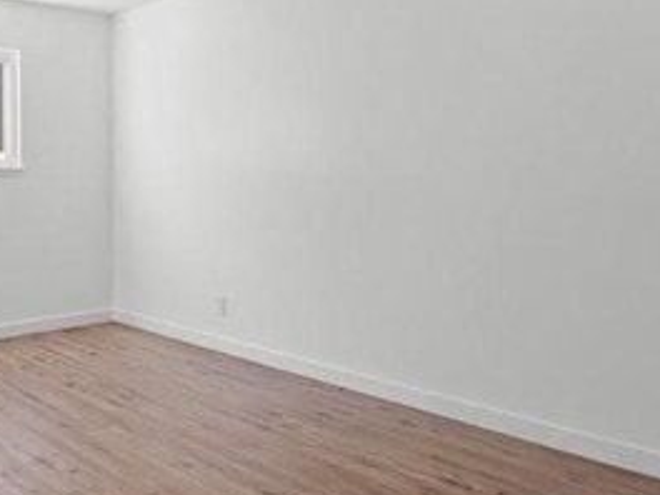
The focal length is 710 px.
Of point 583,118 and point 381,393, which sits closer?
point 583,118

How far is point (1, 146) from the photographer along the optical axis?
4.94 m

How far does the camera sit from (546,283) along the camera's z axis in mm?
3399

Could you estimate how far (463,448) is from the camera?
337cm

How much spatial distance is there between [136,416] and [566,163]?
2.29 meters

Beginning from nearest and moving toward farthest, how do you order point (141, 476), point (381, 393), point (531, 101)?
1. point (141, 476)
2. point (531, 101)
3. point (381, 393)

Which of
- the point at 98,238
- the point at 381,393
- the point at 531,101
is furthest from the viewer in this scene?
the point at 98,238

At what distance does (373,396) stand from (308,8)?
2208 mm

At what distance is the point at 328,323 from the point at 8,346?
2253 mm

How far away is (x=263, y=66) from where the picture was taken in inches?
173

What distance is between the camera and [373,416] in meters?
3.73

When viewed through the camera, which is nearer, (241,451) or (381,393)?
(241,451)

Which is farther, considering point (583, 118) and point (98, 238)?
point (98, 238)

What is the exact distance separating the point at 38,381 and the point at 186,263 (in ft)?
4.64

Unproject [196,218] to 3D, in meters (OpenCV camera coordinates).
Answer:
(-0.96, -0.20, 4.92)

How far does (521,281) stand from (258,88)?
1.97 m

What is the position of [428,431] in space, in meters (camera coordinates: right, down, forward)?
(0.41, 0.83, 3.56)

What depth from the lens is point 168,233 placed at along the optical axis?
5131mm

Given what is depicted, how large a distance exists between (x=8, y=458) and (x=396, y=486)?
5.16 feet

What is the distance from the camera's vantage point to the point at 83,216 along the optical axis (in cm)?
537

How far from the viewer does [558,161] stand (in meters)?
3.32

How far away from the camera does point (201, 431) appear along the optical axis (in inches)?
132

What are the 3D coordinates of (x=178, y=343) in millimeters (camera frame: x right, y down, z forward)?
(-1093, 674, 5002)
